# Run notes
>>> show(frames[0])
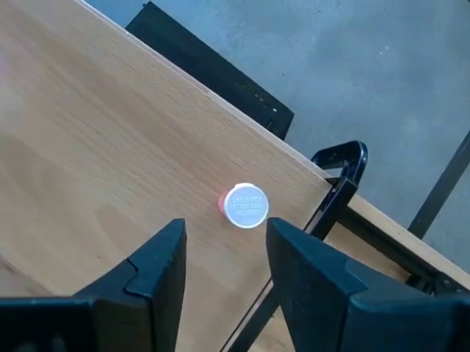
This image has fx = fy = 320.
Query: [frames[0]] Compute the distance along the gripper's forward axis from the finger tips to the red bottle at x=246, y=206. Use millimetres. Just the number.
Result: 75
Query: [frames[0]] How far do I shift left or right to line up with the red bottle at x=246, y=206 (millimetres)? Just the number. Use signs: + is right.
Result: +16
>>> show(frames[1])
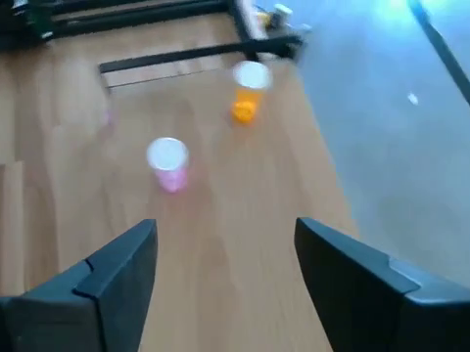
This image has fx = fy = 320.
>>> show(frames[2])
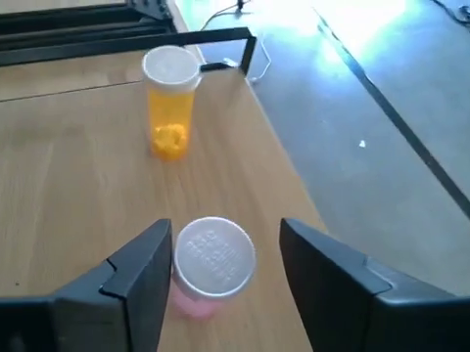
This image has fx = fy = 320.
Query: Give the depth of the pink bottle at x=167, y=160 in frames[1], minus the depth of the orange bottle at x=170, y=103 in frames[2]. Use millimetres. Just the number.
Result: 85
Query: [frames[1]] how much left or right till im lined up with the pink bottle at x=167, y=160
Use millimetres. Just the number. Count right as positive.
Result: -36
